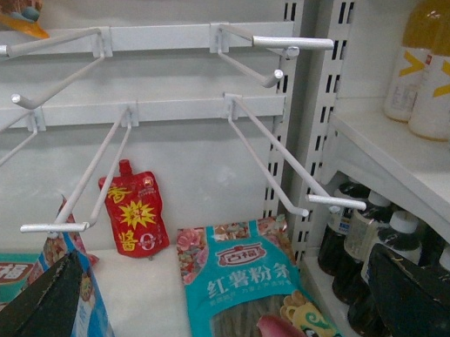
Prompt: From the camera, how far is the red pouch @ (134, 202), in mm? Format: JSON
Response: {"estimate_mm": 584}

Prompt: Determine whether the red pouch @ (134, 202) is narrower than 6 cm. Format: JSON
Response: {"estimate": false}

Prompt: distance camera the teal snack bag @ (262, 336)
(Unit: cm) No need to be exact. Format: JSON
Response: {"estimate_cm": 42}

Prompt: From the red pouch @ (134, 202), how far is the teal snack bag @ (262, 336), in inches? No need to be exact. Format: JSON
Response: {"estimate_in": 11}

